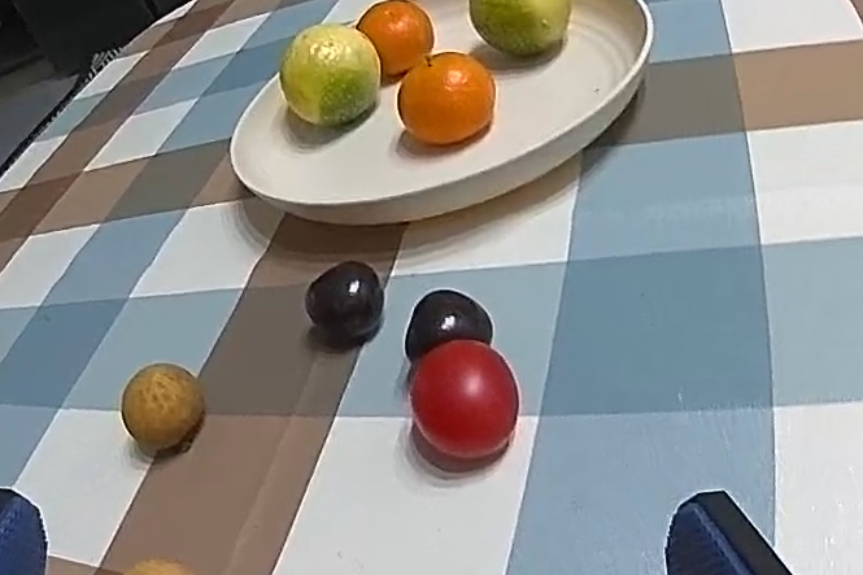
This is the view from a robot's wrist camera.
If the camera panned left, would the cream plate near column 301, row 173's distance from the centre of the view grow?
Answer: no
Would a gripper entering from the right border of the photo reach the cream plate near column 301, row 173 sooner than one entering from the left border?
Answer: no
